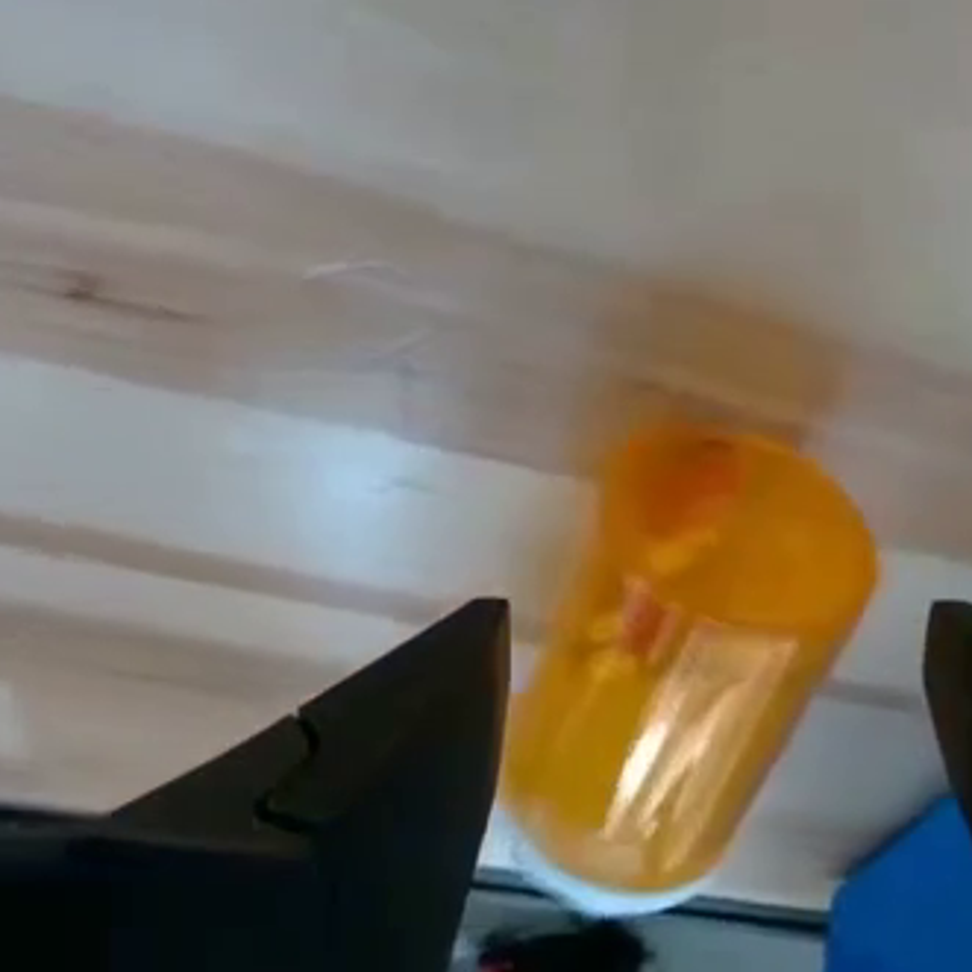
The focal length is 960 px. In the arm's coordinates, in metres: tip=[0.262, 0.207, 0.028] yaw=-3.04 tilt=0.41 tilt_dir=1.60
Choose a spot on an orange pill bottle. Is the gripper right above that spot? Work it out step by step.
Orange pill bottle: pixel (688, 662)
Spot straight below the gripper: (720, 548)
Offset right in the image ≈ -0.004 m
Offset up in the image ≈ -0.011 m
Image right, in the arm's axes = (cos(yaw), sin(yaw)) = (cos(-3.04), sin(-3.04)) = (-0.995, -0.101)
Image up, in the arm's axes = (-sin(yaw), cos(yaw)) = (0.101, -0.995)
Move = offset right · image right + offset up · image up = -0.004 · (-0.995, -0.101) + (-0.011) · (0.101, -0.995) = (0.003, 0.011) m
Target = tip + move = (0.262, 0.207) + (0.003, 0.011) = (0.265, 0.218) m
Distance to move = √(0.003² + 0.011²) = 0.011 m
Lined up (within 0.02 m)? 0.011 < 0.02, so yes
